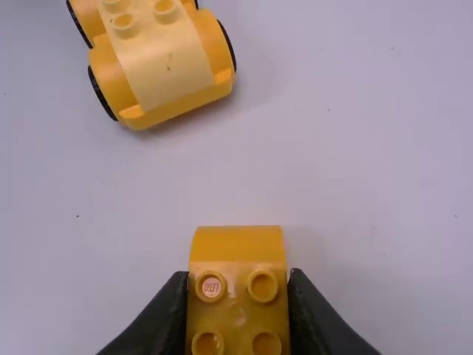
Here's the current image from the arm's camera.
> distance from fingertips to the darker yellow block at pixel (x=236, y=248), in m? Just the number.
0.016
